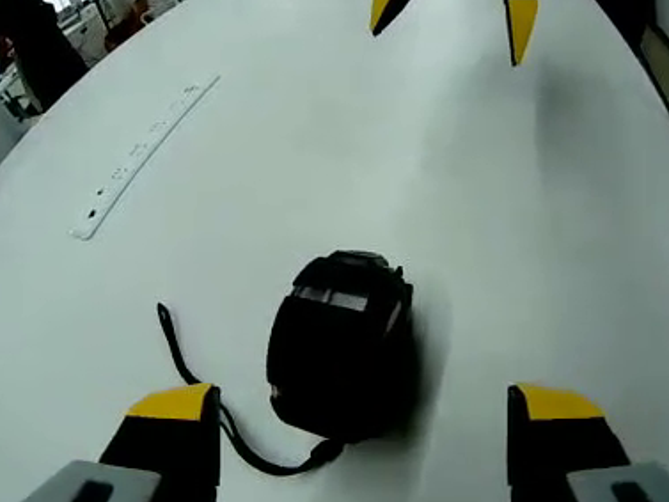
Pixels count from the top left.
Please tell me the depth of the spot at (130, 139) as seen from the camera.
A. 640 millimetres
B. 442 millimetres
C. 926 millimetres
B.

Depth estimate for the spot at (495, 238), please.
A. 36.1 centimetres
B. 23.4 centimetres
B.

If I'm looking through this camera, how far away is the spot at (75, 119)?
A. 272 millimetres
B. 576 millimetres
B.

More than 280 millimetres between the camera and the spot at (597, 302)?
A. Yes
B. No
B.

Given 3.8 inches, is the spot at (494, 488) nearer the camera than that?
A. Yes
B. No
B.

